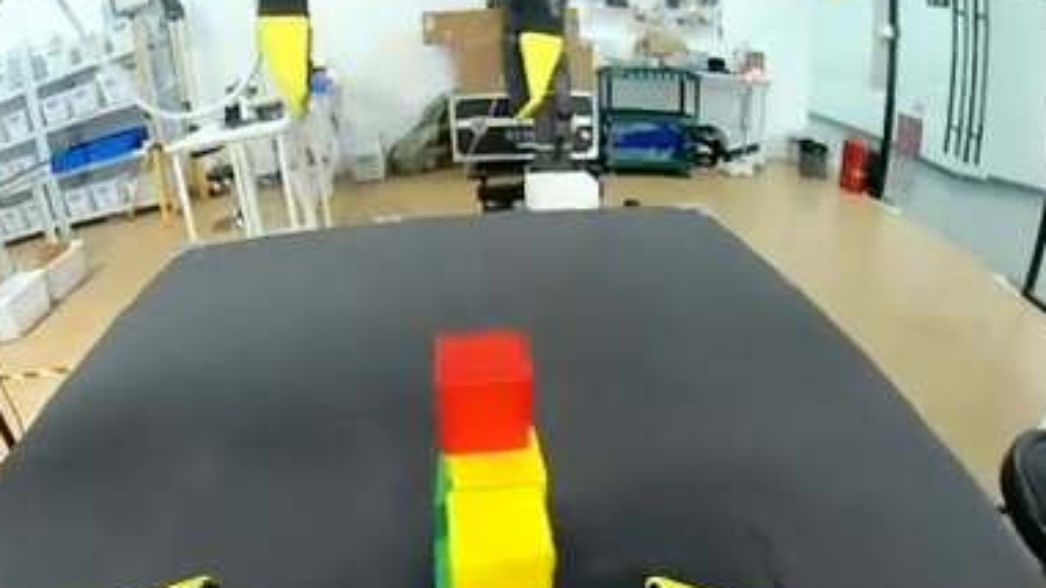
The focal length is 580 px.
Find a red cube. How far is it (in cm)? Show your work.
Location: (479, 369)
Edge pixels: (483, 333), (483, 449)
Span in pixels = 449 − 333 = 116 px
Physical span ≈ 3.9 cm
Depth = focal length × physical span / span in pixels = 580 × 3.9 / 116 = 19.5 cm
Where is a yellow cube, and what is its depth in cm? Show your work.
Location: (498, 526)
Edge pixels: (449, 555), (553, 548)
Span in pixels = √((553 − 449)² + (555 − 548)²) = 104 px
Physical span ≈ 3.0 cm
Depth = focal length × physical span / span in pixels = 580 × 3.0 / 104 = 16.7 cm
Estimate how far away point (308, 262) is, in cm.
59.5
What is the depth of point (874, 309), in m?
1.954
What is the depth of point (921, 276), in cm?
220.7
